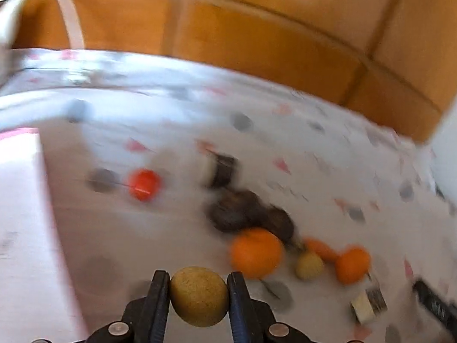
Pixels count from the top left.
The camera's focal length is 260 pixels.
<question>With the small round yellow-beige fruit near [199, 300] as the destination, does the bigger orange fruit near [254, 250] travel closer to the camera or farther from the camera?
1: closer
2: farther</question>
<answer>1</answer>
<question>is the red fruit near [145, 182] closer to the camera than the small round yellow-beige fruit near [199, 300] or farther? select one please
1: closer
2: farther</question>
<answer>2</answer>
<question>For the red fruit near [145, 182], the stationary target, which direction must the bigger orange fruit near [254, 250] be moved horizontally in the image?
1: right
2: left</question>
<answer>2</answer>
